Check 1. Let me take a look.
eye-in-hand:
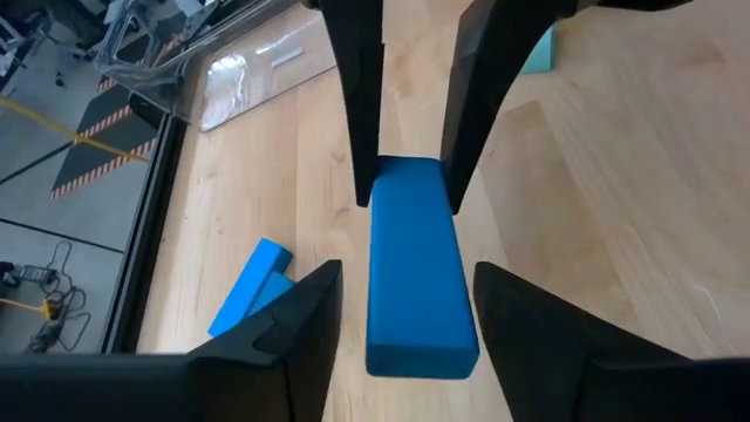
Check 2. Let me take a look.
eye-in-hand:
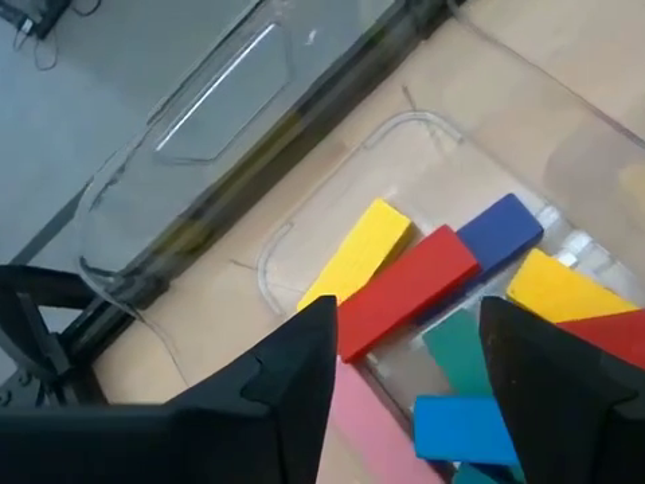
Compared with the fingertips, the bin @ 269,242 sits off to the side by 6.9cm left.
